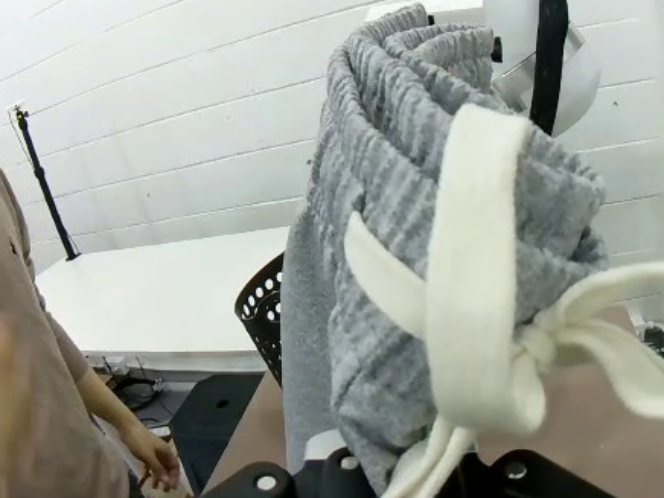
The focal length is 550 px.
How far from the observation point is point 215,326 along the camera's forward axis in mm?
1086

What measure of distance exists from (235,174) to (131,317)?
80.7cm

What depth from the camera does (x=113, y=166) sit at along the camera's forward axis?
2.025m

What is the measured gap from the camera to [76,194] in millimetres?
2139

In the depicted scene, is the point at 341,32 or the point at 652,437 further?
the point at 341,32

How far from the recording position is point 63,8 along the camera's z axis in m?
1.792

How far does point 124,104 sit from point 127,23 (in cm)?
30.3

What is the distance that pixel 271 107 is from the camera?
1766 mm

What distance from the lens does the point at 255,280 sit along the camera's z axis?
2.523 ft

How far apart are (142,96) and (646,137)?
5.641 ft

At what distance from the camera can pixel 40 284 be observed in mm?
1591

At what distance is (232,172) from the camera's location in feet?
6.231

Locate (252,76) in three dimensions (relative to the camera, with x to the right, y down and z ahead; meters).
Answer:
(-0.265, -0.566, 1.744)

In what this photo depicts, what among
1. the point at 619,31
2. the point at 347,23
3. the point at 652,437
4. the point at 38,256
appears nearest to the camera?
the point at 652,437

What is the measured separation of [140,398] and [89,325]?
1289mm

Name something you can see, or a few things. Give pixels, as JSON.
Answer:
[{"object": "white drawstring", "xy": [498, 305]}, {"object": "pants", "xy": [408, 198]}]

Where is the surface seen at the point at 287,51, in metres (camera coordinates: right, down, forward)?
(-0.145, -0.633, 1.684)

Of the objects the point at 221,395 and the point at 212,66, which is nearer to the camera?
the point at 221,395
